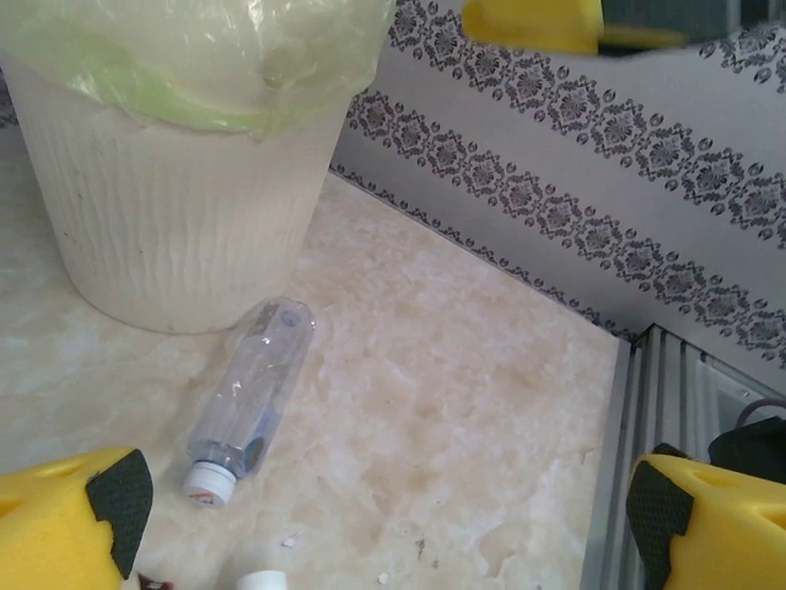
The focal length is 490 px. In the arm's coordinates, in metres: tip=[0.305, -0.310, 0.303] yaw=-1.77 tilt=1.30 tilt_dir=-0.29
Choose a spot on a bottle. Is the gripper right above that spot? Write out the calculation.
Bottle: pixel (233, 433)
Going straight down, the gripper lands: below the picture
Error right in the picture ≈ -0.040 m
Error up in the picture ≈ 0.143 m
Picture right, in the arm's axes = (cos(yaw), sin(yaw)) = (cos(-1.77), sin(-1.77)) = (-0.198, -0.980)
Picture up, in the arm's axes = (-sin(yaw), cos(yaw)) = (0.980, -0.198)
Move = error right * picture right + error up * picture up = -0.040 * (-0.198, -0.980) + 0.143 * (0.980, -0.198) = (0.148, 0.011) m
Target = tip + move = (0.305, -0.310) + (0.148, 0.011) = (0.453, -0.299) m
Length of the move = sqrt(0.148^2 + 0.011^2) = 0.148 m
Lined up (within 0.02 m)? 0.148 >= 0.02, so no
